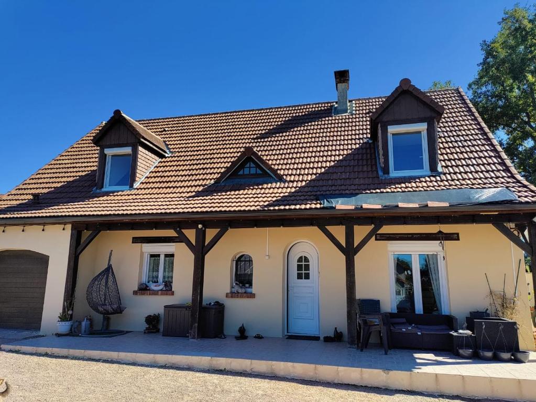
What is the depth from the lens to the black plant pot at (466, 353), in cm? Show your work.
Edges: (458, 352), (474, 354)
Actual size across the line of sight ≈ 29.4 cm
Apparent size = √((474 - 458)² + (354 - 352)²) = 16 px
Focal length ≈ 360 px
Depth = focal length × actual size / apparent size = 360 × 29.4 / 16 = 661.5 cm
